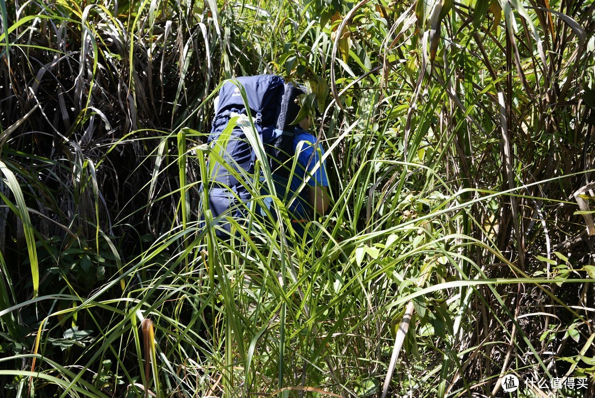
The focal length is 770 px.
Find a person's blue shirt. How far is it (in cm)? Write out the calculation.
Pixel: (303, 171)
Opposite edges: (299, 218), (309, 133)
Apparent size = sqrt((309 - 299)^2 + (218 - 133)^2) = 86 px
Actual size: about 36.8 cm
Distance = focal length * actual size / apparent size = 770 * 36.8 / 86 = 329.5 cm
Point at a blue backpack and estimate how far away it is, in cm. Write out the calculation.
Pixel: (238, 147)
Opposite edges: (216, 232), (273, 75)
Apparent size = sqrt((273 - 216)^2 + (232 - 75)^2) = 167 px
Actual size: about 74.3 cm
Distance = focal length * actual size / apparent size = 770 * 74.3 / 167 = 342.6 cm
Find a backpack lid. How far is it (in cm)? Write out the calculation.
Pixel: (254, 96)
Opposite edges: (218, 98), (281, 96)
Apparent size = sqrt((281 - 218)^2 + (98 - 96)^2) = 63 px
Actual size: about 28.0 cm
Distance = focal length * actual size / apparent size = 770 * 28.0 / 63 = 342.2 cm
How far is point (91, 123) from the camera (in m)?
3.345
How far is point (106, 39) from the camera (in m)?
3.576
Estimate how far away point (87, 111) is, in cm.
339.1
